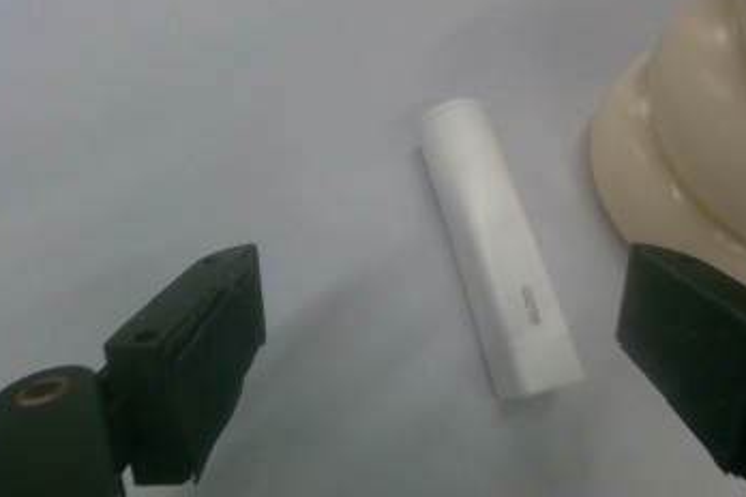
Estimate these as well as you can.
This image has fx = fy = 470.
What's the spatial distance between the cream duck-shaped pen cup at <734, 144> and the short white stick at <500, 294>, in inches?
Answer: approx 2.7 inches
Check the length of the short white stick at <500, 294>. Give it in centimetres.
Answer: 8.9 centimetres, roughly.
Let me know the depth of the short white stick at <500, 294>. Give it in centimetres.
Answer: 12.5 centimetres from the camera.
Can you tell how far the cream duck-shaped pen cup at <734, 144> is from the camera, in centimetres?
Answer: Looks like 11.3 centimetres.
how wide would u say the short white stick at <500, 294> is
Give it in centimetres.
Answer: Around 2.3 centimetres across.
